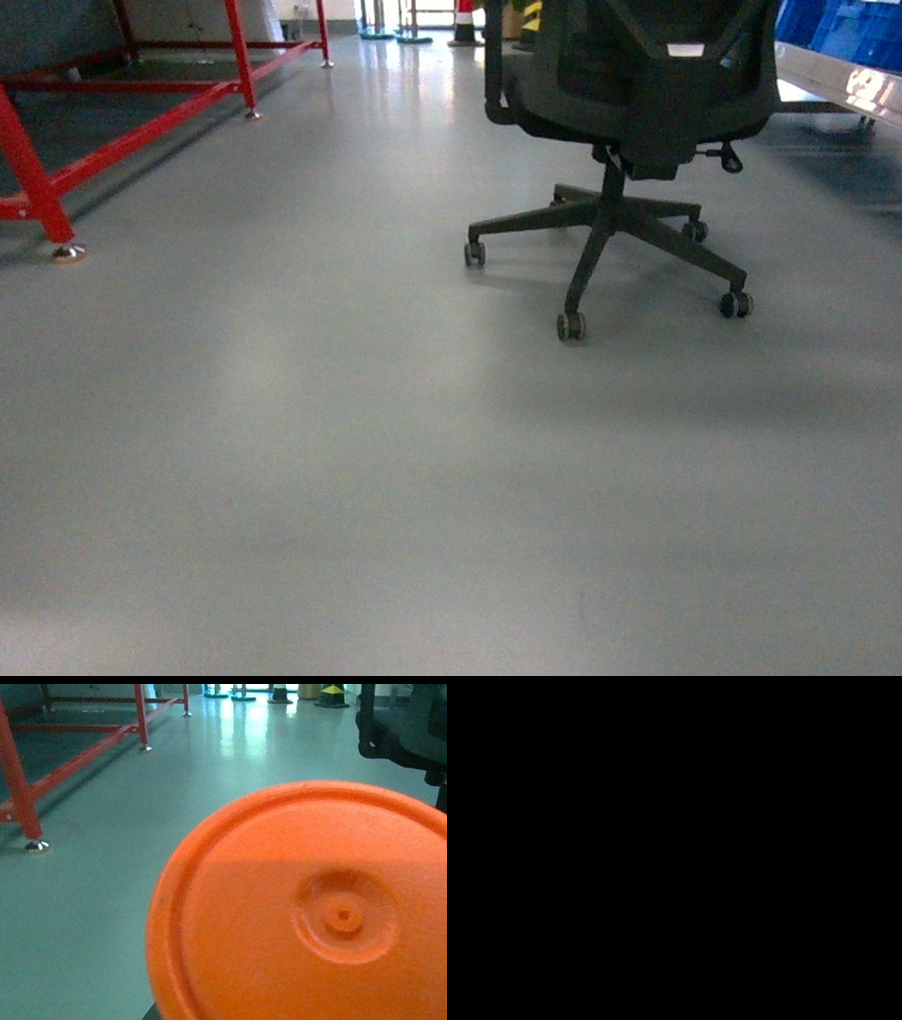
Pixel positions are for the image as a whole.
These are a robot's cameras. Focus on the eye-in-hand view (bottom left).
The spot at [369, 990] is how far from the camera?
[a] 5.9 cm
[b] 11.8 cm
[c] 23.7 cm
a

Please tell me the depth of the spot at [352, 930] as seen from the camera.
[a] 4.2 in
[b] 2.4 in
b

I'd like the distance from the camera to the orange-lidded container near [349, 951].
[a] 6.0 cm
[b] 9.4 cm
a

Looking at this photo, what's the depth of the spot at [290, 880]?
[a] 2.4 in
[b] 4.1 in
a

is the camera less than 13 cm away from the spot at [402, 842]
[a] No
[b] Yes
b

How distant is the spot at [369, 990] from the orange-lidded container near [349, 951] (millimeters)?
7 mm

